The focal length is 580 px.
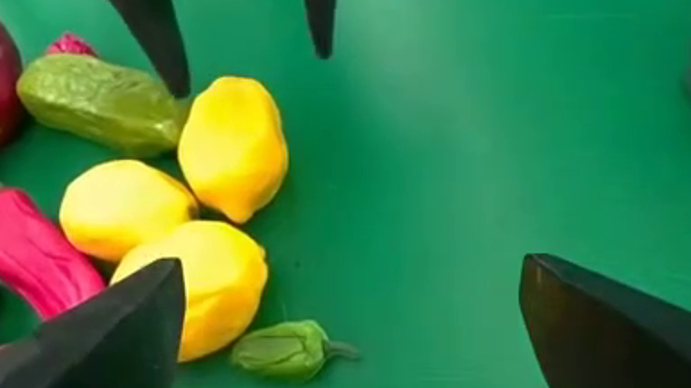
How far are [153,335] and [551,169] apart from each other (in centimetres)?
22.1

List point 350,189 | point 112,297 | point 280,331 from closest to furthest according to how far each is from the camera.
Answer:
1. point 112,297
2. point 280,331
3. point 350,189

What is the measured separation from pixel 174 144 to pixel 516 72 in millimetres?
173

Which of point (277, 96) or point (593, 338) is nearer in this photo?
point (593, 338)

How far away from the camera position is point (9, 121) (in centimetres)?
32.9

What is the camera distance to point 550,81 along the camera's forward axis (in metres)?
0.295

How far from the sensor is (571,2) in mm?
318

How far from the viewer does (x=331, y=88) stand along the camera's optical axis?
1.038ft

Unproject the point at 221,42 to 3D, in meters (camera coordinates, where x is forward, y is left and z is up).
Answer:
(0.349, 0.075, 0.092)

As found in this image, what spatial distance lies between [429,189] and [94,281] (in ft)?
0.506

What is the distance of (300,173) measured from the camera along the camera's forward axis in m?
0.293

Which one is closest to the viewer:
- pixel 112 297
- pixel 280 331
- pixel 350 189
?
pixel 112 297

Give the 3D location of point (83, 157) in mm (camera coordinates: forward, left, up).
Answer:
(321, 149, 21)

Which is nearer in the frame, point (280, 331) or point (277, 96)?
point (280, 331)

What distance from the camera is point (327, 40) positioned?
230mm

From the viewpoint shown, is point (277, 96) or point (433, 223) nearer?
point (433, 223)

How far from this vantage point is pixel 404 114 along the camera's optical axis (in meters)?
0.300

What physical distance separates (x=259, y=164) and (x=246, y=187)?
0.012 m

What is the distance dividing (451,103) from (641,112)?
0.084 meters

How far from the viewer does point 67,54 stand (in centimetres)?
31.3

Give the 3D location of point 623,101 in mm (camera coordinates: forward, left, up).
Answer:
(283, -127, 43)

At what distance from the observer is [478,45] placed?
314 mm

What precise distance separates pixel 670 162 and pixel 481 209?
0.264 feet
